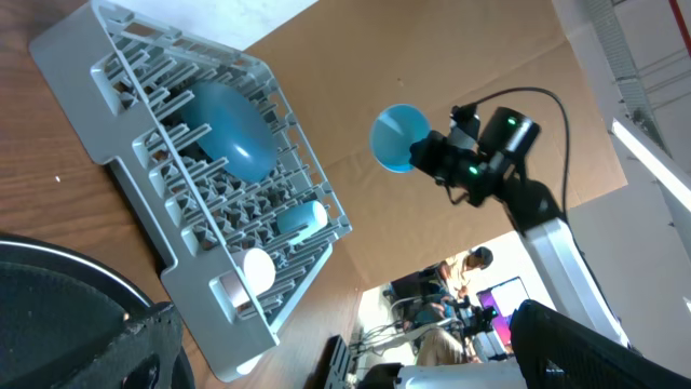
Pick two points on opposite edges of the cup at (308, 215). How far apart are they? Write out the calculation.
Physical size ≈ 9.5 cm
Edge pixels: (281, 232), (323, 207)
Size in the image = √((323 − 281)² + (232 − 207)²) = 49 px
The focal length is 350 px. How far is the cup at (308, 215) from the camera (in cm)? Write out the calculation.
Depth = focal length × physical size / size in the image = 350 × 9.5 / 49 = 67.9 cm
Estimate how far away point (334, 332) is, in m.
0.78
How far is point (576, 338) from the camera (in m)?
0.07
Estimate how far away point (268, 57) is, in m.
1.01
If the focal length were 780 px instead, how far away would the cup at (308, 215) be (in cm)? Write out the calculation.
Depth = focal length × physical size / size in the image = 780 × 9.5 / 49 = 151.2 cm
